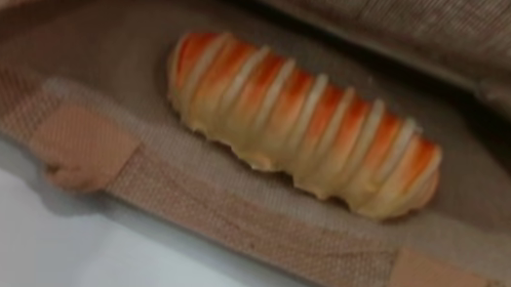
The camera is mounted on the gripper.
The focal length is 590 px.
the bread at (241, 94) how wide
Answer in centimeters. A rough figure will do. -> 5
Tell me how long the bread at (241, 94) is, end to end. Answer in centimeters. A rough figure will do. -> 14
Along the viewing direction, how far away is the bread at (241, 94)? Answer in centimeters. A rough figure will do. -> 27
